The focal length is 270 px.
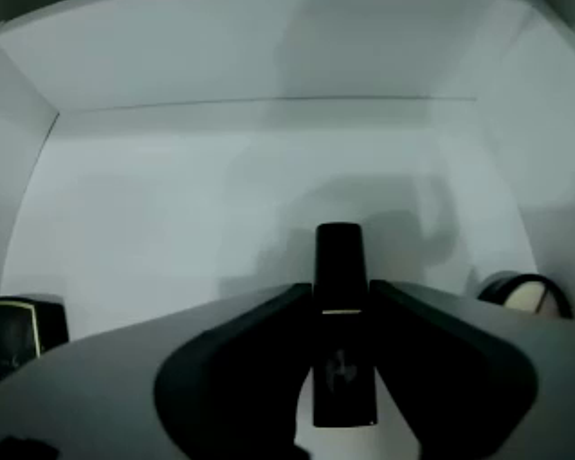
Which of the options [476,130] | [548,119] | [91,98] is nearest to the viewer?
[548,119]

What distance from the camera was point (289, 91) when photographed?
0.15m

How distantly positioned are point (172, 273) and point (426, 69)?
0.583 ft

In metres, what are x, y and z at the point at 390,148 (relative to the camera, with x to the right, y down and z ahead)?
(0.058, -0.045, 0.142)

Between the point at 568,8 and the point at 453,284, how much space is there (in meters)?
0.17

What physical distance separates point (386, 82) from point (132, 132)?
0.546 feet

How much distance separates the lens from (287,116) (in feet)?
0.51

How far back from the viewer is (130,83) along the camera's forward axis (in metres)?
0.15

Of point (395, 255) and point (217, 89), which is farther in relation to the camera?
point (217, 89)

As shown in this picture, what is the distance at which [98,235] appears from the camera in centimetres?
14.7

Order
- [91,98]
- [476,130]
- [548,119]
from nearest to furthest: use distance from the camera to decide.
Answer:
1. [548,119]
2. [476,130]
3. [91,98]

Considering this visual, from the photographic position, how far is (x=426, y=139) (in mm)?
141

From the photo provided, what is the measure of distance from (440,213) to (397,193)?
0.085ft

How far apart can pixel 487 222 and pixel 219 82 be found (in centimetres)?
17.6

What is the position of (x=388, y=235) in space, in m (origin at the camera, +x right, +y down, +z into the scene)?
(0.050, 0.004, 0.131)

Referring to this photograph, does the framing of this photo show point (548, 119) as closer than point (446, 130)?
Yes

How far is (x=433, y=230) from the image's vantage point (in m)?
0.13

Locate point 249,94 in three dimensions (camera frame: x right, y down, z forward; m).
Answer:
(-0.026, -0.083, 0.157)

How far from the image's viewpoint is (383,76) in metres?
0.13

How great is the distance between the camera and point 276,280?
0.434ft

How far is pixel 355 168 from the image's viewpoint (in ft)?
0.47

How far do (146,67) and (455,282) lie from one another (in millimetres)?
205

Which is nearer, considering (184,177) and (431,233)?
(431,233)
